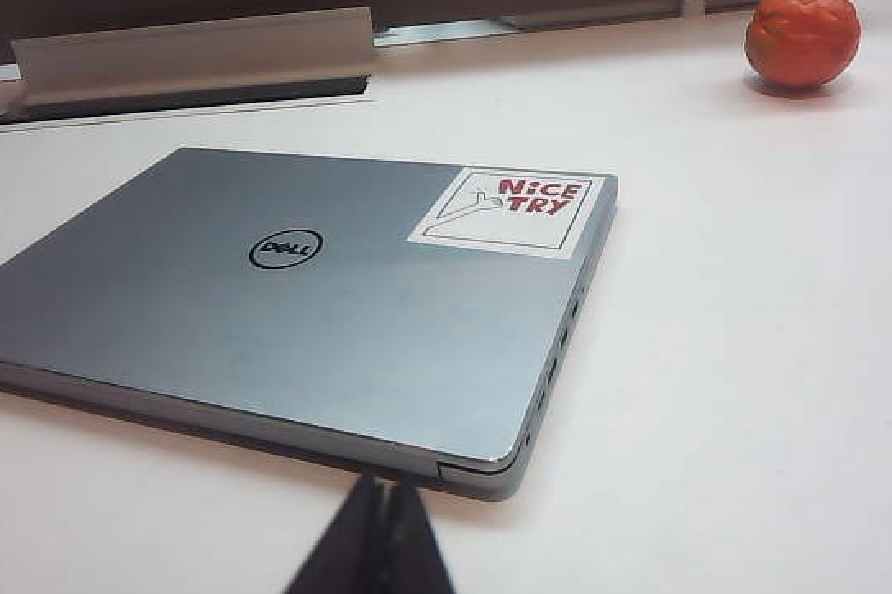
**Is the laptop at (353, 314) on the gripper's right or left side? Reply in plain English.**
Left, judging by the image.

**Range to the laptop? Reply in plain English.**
Close to 13.8 inches.

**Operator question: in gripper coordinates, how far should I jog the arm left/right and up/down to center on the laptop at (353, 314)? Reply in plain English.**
It's 1.8 inches to the left and 5.6 inches down in the gripper's frame.

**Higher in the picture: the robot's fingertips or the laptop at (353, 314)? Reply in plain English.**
In the picture, the laptop at (353, 314) appears higher than the robot's fingertips.

